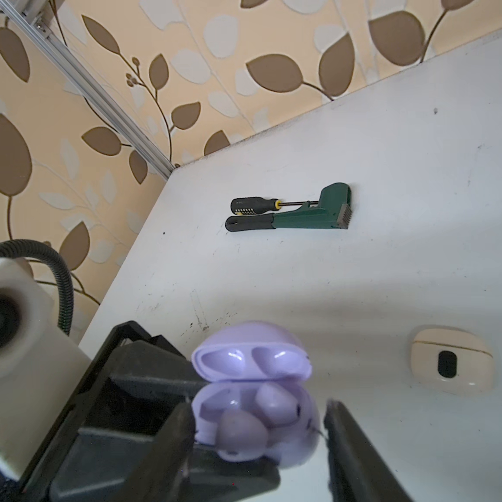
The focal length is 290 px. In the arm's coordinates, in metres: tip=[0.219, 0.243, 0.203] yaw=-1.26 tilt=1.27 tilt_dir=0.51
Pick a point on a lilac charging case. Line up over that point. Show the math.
Lilac charging case: at (287, 444)
Spot straight below the gripper: (282, 433)
Offset right in the picture ≈ 0.000 m
Offset up in the picture ≈ -0.002 m
Picture right, in the arm's axes = (cos(yaw), sin(yaw)) = (cos(-1.26), sin(-1.26)) = (0.306, -0.952)
Picture up, in the arm's axes = (-sin(yaw), cos(yaw)) = (0.952, 0.306)
Move = offset right × picture right + offset up × picture up = 0.000 × (0.306, -0.952) + (-0.002) × (0.952, 0.306) = (-0.002, -0.001) m
Target = tip + move = (0.219, 0.243) + (-0.002, -0.001) = (0.217, 0.242) m
Distance to move = √((-0.002)² + (-0.001)²) = 0.002 m
Already lined up (within 0.02 m)? 0.002 < 0.02, so yes
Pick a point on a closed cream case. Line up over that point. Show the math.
Closed cream case: at (452, 361)
Spot straight below the gripper: (282, 433)
Offset right in the picture ≈ 0.063 m
Offset up in the picture ≈ 0.070 m
Picture right, in the arm's axes = (cos(yaw), sin(yaw)) = (cos(-1.26), sin(-1.26)) = (0.306, -0.952)
Picture up, in the arm's axes = (-sin(yaw), cos(yaw)) = (0.952, 0.306)
Move = offset right × picture right + offset up × picture up = 0.063 × (0.306, -0.952) + 0.070 × (0.952, 0.306) = (0.086, -0.039) m
Target = tip + move = (0.219, 0.243) + (0.086, -0.039) = (0.305, 0.204) m
Distance to move = √(0.086² + (-0.039)²) = 0.094 m
Already lined up (within 0.02 m)? 0.094 ≥ 0.02, so no
